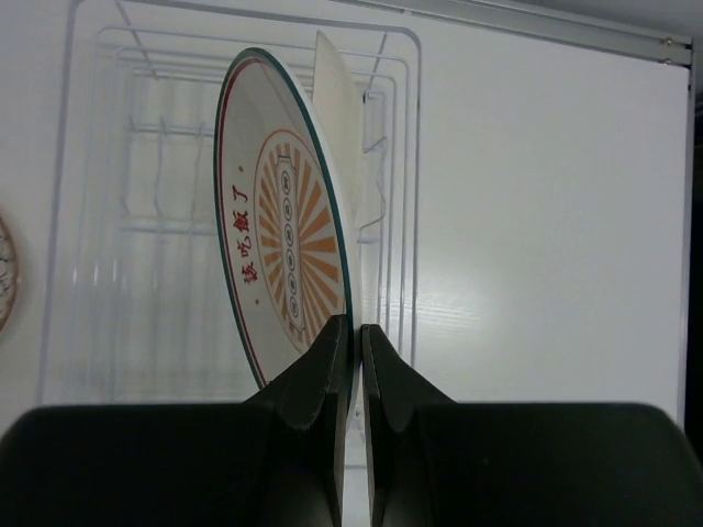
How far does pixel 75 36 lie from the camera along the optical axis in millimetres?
461

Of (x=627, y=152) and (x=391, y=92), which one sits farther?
(x=627, y=152)

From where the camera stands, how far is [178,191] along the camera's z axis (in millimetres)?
466

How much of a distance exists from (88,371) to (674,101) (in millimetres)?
786

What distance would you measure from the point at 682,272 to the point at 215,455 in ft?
2.23

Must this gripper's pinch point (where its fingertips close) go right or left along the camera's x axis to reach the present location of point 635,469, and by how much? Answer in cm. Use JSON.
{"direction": "right", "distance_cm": 2.3}

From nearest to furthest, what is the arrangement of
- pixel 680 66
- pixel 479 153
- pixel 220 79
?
pixel 220 79, pixel 479 153, pixel 680 66

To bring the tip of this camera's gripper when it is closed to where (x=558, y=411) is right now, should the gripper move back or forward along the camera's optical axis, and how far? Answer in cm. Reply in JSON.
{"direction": "back", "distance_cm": 11.5}

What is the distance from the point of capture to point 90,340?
0.44m

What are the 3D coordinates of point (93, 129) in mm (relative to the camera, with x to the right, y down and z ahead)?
(-284, -150, 457)

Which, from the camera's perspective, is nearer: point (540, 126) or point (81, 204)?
point (81, 204)

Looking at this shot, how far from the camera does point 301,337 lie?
0.21 metres

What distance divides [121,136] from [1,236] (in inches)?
5.94

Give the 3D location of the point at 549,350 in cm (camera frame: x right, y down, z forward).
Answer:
(23.0, 9.9, 52.0)

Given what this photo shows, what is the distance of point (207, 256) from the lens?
466mm

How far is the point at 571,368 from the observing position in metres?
0.52

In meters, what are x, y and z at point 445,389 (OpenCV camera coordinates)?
(0.099, 0.138, 0.496)

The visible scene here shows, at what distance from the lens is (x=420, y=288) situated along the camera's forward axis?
50.0 cm

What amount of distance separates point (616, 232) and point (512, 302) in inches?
6.72

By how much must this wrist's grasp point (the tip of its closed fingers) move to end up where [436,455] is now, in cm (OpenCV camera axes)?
(1.0, -0.4, -10.7)

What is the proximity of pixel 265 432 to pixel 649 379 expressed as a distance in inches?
25.01

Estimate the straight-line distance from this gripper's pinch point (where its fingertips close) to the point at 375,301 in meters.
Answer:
0.34

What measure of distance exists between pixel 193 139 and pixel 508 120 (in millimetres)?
373

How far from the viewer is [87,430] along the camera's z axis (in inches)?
1.29

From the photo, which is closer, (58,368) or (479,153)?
(58,368)

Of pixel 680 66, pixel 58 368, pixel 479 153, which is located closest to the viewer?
pixel 58 368

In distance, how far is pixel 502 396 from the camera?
50.6 centimetres
